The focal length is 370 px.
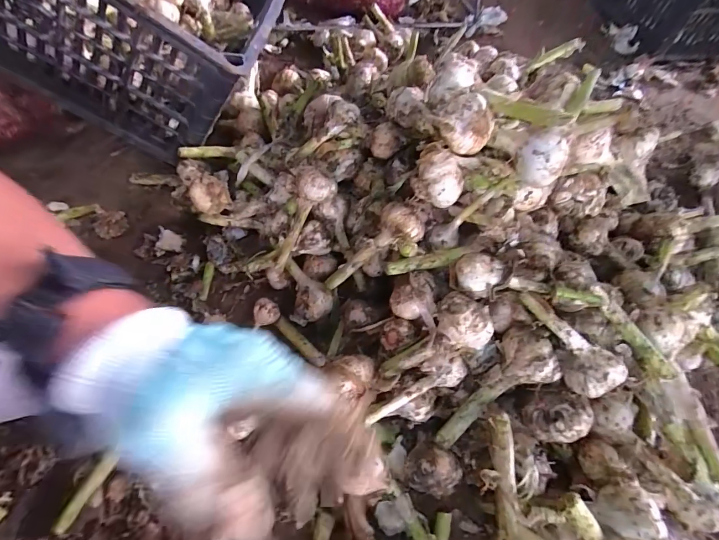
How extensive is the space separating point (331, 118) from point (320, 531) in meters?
0.432

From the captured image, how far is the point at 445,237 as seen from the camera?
1.267 feet

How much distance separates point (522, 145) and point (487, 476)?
0.965 ft

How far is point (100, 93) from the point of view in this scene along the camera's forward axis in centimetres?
48.6

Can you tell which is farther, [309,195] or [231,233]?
[231,233]

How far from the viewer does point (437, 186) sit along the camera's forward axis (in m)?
0.331

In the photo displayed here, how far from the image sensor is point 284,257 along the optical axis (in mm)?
425

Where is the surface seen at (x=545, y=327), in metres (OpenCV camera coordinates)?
(0.173, 0.053, 0.341)

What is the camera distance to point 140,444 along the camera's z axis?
0.476ft

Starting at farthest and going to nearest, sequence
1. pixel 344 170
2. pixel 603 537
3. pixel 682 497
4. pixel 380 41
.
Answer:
pixel 380 41, pixel 344 170, pixel 682 497, pixel 603 537

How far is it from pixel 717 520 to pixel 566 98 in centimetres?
41.9

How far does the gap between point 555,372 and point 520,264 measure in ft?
0.336

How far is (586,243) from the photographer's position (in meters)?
0.418

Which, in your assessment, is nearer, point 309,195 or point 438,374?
point 438,374

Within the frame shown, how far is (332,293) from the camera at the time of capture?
42.2 cm

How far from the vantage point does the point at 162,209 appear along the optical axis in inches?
20.90

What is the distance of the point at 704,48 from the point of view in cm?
80.1

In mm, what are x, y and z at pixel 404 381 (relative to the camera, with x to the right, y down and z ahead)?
(43, 107, 353)

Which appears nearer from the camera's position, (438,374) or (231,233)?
(438,374)

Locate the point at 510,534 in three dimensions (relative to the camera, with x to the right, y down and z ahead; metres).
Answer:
(0.126, 0.220, 0.305)

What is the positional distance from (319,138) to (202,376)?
1.133ft

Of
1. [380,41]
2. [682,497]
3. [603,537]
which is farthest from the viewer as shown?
[380,41]

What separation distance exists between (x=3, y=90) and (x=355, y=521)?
0.679 m
